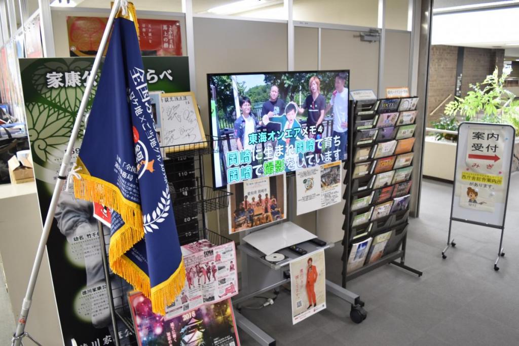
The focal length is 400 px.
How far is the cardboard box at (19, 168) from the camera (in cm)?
245.1
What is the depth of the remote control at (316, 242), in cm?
268.9
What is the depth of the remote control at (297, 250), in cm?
257.8
